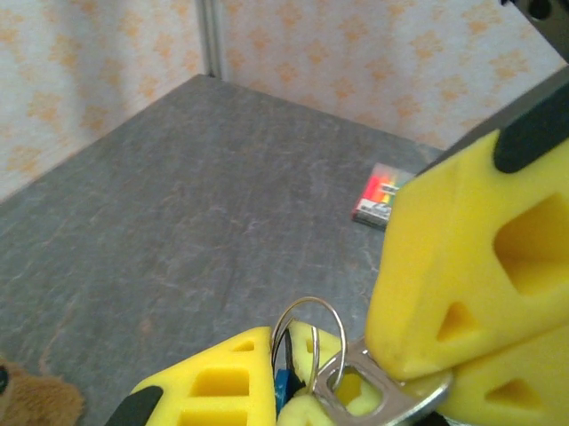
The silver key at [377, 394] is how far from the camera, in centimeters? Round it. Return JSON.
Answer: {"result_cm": 6}
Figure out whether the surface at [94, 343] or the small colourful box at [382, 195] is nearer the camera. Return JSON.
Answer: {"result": "surface at [94, 343]"}
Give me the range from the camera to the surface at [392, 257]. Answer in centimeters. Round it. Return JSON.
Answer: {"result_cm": 6}
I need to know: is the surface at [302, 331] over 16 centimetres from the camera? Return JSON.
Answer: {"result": false}
